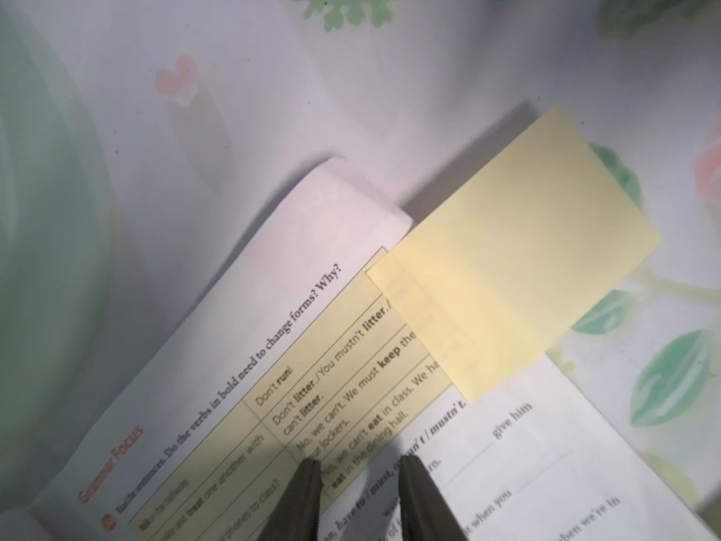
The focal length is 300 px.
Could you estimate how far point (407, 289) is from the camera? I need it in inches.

3.9 in

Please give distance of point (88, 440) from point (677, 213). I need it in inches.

8.9 in

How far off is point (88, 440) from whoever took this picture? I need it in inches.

4.6 in

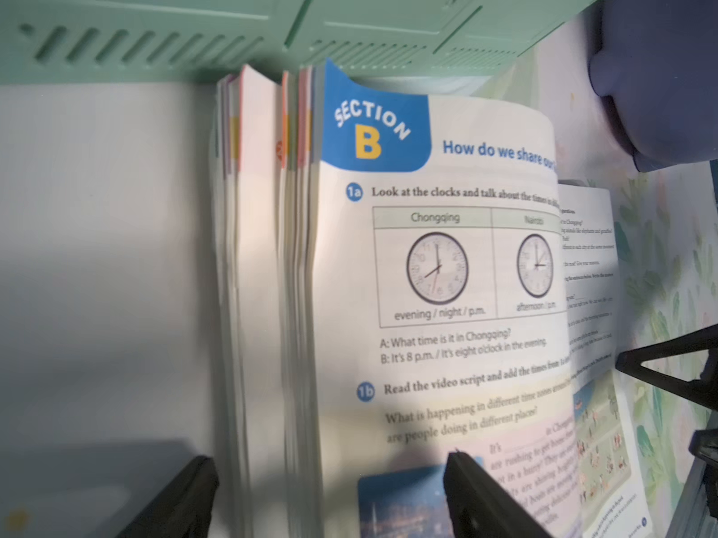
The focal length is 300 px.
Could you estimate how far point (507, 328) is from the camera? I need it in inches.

4.5 in

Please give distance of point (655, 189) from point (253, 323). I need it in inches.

18.5 in

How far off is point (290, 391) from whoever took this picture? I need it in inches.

3.5 in

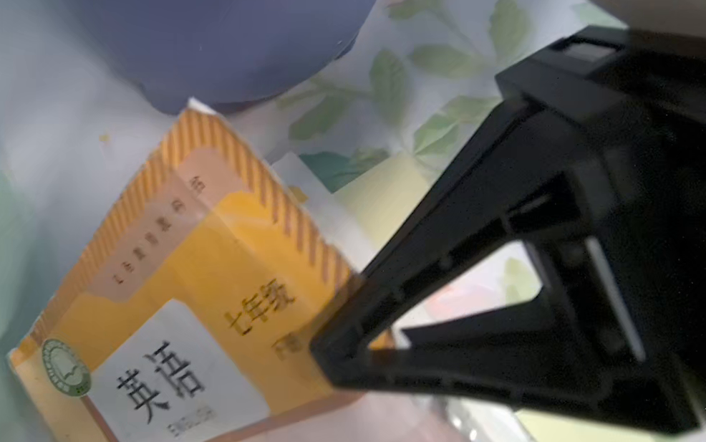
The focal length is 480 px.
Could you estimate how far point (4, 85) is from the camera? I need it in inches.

10.8 in

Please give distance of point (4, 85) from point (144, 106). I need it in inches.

3.7 in

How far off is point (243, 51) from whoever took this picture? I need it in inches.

9.4 in

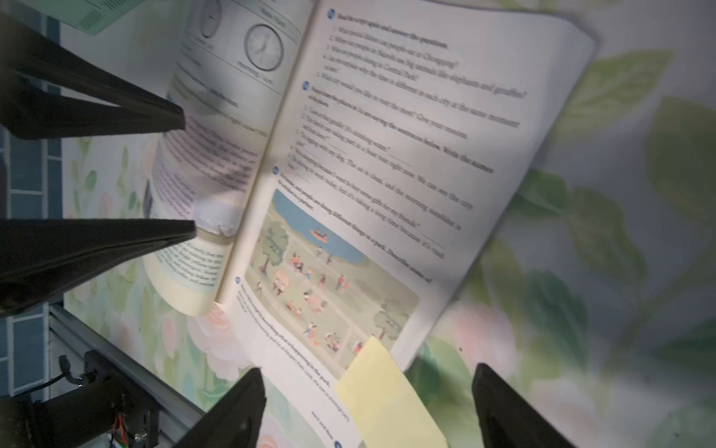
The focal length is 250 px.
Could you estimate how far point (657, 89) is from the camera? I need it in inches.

4.3 in

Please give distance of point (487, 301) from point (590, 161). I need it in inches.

3.2 in

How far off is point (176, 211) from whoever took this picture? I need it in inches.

8.1 in

